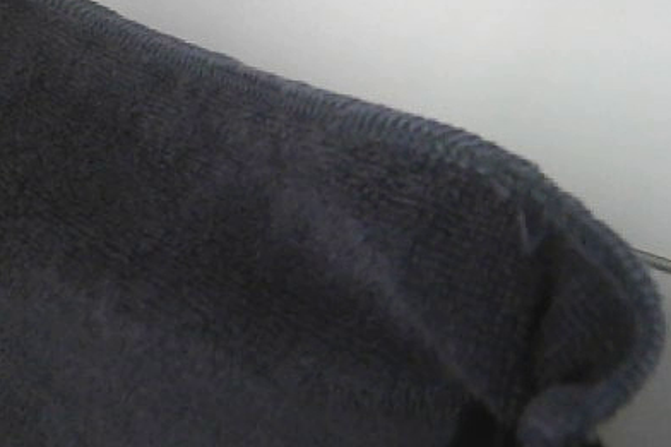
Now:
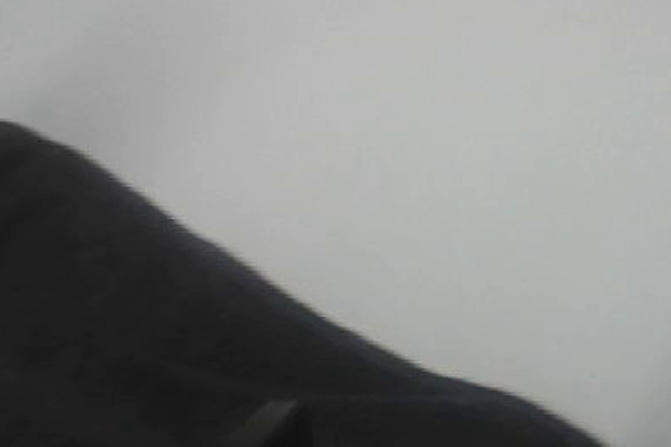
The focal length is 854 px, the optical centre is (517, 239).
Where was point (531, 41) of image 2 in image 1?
out of view
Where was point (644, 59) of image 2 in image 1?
out of view
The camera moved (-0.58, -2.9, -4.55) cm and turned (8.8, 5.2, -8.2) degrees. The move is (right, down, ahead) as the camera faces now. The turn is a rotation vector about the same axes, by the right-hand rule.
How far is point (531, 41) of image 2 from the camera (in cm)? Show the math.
In image 1: out of view, so can't triangulate
Depth ≈ 34.6 cm
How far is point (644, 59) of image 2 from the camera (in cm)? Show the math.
In image 1: out of view, so can't triangulate
Depth ≈ 33.7 cm
